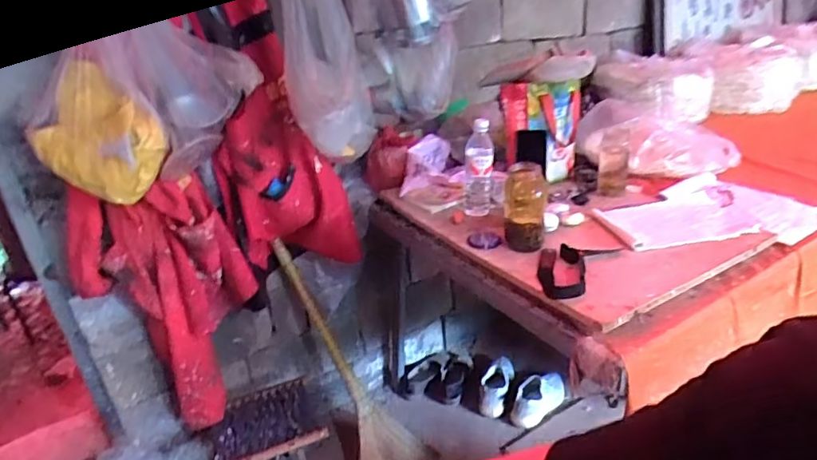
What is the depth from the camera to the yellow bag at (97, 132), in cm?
97.9
